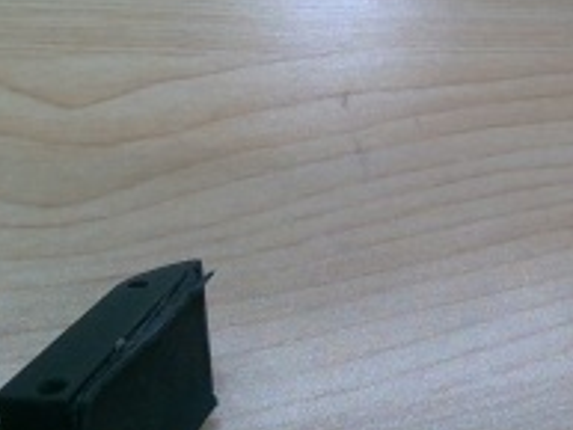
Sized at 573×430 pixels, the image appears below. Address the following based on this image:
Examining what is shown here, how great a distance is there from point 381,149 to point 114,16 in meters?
0.068

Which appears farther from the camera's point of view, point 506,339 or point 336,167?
point 336,167

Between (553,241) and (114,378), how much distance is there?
97mm

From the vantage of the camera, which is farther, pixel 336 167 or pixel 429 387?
pixel 336 167

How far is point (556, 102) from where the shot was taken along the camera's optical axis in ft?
0.508

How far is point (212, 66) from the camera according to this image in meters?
0.151

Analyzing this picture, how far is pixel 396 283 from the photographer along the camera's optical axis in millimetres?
122

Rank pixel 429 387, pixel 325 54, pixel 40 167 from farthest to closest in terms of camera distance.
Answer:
1. pixel 325 54
2. pixel 40 167
3. pixel 429 387

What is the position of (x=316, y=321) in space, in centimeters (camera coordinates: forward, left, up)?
(11.6, -0.6, -1.9)

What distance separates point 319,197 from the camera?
0.132 meters

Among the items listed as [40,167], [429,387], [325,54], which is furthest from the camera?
[325,54]

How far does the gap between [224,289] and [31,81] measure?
2.45 inches

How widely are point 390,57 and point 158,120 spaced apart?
0.057 metres

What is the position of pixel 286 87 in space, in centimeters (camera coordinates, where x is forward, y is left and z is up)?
(14.9, -0.1, 2.9)

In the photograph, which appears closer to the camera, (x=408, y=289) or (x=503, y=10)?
(x=408, y=289)

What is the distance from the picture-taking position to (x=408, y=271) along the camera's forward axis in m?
0.123

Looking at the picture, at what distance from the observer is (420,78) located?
155 mm

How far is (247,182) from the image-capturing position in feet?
0.436

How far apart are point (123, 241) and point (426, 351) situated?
0.192 feet

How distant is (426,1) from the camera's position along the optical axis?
0.173 m

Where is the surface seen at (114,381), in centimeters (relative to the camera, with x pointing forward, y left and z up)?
(6.8, 1.7, -1.7)

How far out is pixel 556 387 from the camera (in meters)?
0.111

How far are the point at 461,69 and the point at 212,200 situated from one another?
0.072 meters
